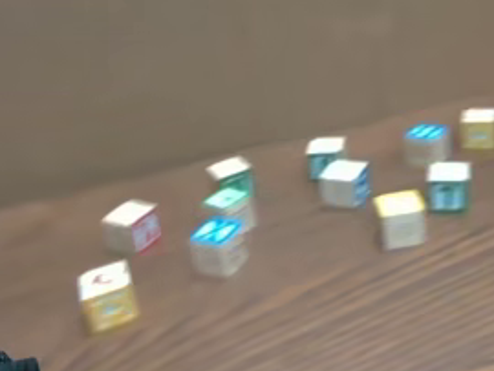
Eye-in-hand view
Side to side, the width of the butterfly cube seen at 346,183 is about 4 centimeters.
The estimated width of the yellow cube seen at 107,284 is 3 centimeters.
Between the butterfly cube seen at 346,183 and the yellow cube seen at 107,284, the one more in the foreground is the yellow cube.
